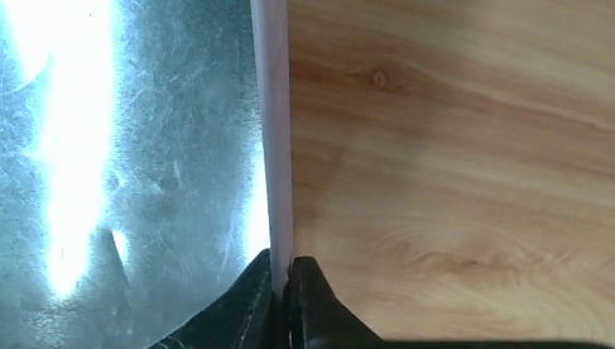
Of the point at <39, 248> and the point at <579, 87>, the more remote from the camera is the point at <39, 248>.
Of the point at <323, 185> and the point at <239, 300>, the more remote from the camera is the point at <323, 185>.
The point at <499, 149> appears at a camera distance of 147 mm.
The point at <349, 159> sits 150 mm from the camera.
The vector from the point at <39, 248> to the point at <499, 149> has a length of 137 mm.
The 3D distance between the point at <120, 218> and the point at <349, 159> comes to 67 mm.
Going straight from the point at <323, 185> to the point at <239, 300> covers 57 mm.
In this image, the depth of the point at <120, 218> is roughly 155 mm.
